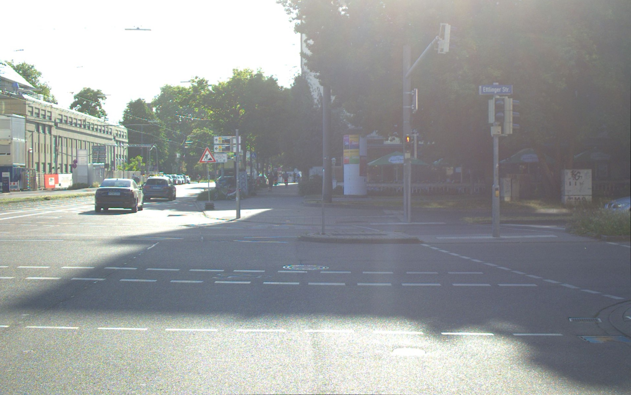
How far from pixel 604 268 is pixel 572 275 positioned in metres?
1.26

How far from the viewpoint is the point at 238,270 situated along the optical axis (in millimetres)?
18459

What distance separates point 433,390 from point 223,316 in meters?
4.70

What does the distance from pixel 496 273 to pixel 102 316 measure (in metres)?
7.77

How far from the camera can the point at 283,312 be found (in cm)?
1302

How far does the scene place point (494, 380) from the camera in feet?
29.5

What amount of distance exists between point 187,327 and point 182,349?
5.01 feet

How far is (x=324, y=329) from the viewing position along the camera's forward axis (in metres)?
11.7

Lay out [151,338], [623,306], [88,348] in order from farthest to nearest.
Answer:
[623,306] → [151,338] → [88,348]

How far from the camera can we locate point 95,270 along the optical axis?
1784 cm

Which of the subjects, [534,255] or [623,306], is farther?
[534,255]

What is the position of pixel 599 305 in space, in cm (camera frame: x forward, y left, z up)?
(1423, -362, -141)

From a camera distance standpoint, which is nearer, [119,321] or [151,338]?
[151,338]

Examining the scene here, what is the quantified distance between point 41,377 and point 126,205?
39748mm

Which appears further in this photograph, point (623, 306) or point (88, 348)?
point (623, 306)

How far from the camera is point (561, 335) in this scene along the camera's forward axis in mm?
11524

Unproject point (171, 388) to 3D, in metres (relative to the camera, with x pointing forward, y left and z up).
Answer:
(8.38, 1.05, -1.44)

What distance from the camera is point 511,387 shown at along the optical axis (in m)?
8.74

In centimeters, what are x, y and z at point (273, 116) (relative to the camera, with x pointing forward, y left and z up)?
(7624, 267, 519)

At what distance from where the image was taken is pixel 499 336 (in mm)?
11455

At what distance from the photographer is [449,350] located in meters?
10.6

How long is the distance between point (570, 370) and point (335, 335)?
266 centimetres

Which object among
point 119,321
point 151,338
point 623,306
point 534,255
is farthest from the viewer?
point 534,255
